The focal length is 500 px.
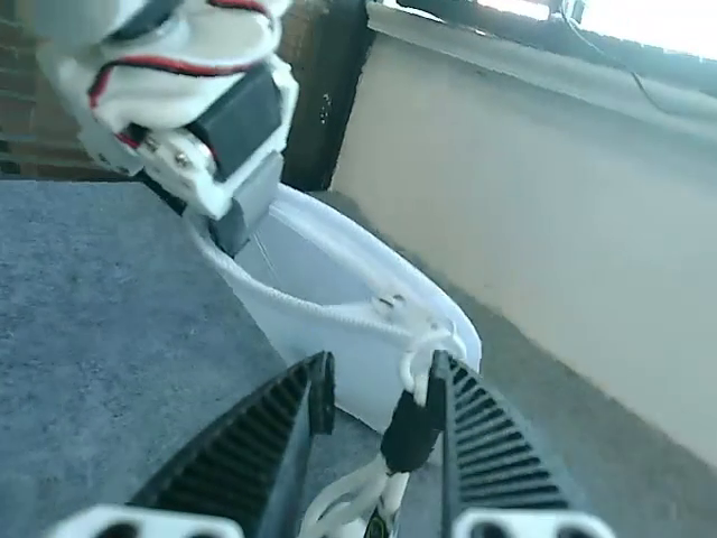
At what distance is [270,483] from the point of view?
0.281 ft

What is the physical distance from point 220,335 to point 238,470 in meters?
0.324

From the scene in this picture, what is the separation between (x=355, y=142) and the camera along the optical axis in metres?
0.709

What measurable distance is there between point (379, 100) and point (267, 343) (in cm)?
39.9

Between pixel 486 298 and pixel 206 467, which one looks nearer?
pixel 206 467

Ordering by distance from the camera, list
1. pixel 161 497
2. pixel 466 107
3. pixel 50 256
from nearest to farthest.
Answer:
1. pixel 161 497
2. pixel 50 256
3. pixel 466 107

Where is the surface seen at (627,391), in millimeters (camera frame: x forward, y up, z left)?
(467, -113, -235)

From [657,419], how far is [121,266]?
49.0 centimetres

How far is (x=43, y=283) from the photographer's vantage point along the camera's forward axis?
385mm

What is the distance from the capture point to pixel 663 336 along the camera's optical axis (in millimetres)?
444

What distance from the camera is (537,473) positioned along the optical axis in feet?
0.286

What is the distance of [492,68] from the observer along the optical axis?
0.512 m

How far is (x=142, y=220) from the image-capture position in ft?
1.721

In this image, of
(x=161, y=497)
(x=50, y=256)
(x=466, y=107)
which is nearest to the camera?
(x=161, y=497)

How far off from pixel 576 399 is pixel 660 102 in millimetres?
271

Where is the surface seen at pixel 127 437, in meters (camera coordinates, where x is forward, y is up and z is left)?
(0.289, -0.096, 0.140)

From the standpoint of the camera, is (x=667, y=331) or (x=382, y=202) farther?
(x=382, y=202)

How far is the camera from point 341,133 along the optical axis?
2.409 feet

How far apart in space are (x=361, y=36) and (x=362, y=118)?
103 millimetres

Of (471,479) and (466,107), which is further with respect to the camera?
(466,107)

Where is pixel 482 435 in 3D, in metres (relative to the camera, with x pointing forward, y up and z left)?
(0.096, -0.032, -0.021)

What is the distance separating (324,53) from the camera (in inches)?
26.20

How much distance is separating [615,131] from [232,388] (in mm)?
386
